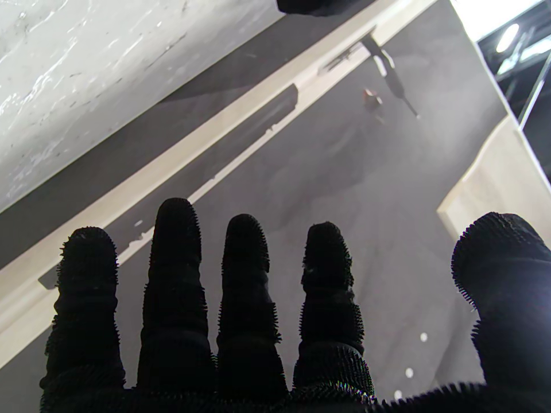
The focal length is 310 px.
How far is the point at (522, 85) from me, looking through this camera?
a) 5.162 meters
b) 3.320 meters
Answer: b
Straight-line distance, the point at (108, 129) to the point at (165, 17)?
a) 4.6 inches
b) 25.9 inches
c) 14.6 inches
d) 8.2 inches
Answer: d
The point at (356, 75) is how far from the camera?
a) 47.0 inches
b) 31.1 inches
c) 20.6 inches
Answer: b
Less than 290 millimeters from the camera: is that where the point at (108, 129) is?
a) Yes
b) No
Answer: b
